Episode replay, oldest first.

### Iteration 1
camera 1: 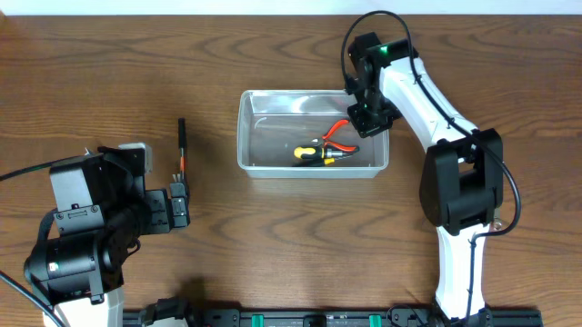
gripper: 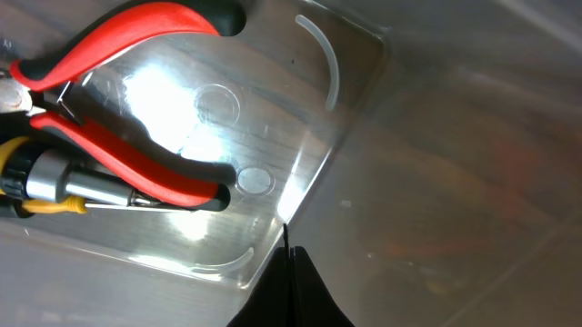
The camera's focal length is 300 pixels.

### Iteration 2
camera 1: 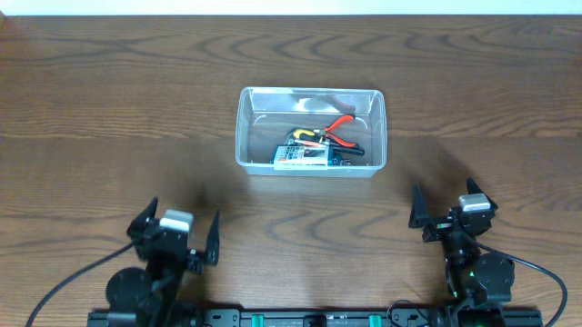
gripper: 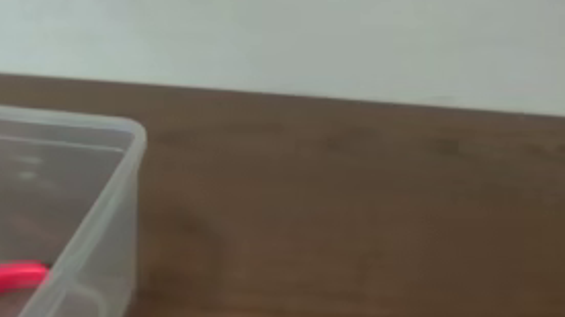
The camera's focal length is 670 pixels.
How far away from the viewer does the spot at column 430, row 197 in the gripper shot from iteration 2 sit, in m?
Approximately 0.481 metres

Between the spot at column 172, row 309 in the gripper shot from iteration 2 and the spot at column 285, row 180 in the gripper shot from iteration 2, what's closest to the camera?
The spot at column 172, row 309 in the gripper shot from iteration 2

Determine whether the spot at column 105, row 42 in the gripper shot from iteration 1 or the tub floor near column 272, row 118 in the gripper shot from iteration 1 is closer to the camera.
The spot at column 105, row 42 in the gripper shot from iteration 1

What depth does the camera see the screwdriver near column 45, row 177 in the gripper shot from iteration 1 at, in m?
Approximately 0.110 metres

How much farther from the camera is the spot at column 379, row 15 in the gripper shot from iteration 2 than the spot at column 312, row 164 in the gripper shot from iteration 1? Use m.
0.442 metres

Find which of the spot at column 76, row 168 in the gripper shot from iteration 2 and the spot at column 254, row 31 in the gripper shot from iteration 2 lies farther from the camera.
The spot at column 254, row 31 in the gripper shot from iteration 2

